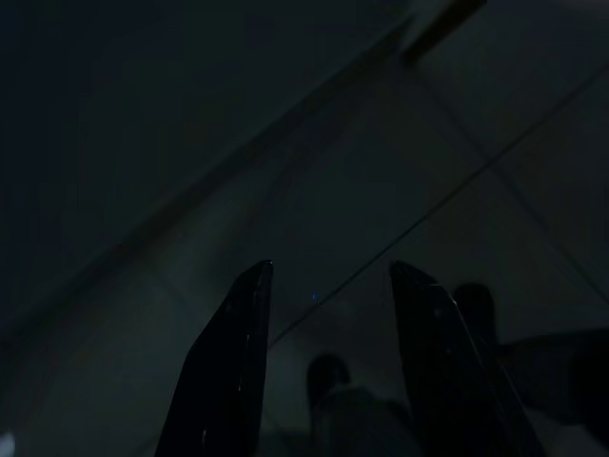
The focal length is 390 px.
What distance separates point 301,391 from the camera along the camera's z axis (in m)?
0.635

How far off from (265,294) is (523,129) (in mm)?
794

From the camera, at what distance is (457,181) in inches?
27.96

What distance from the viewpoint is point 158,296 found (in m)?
0.653

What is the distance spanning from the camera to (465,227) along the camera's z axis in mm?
697

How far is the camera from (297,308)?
0.654m

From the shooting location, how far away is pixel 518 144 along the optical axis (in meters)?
0.730

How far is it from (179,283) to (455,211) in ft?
1.643

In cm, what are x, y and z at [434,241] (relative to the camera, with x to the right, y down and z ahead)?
(22.3, 2.6, 68.9)

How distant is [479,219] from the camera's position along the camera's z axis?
700 millimetres

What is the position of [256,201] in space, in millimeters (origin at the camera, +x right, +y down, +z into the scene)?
(-90, -44, 678)

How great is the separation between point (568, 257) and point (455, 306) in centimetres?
76.5

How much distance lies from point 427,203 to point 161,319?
1.655ft

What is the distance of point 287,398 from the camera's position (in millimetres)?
631

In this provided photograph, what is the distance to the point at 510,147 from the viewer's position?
2.387ft

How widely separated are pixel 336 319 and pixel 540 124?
53.8 cm

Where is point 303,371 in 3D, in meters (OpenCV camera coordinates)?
(-0.009, 0.239, 0.638)

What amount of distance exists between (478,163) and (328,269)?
0.343 meters
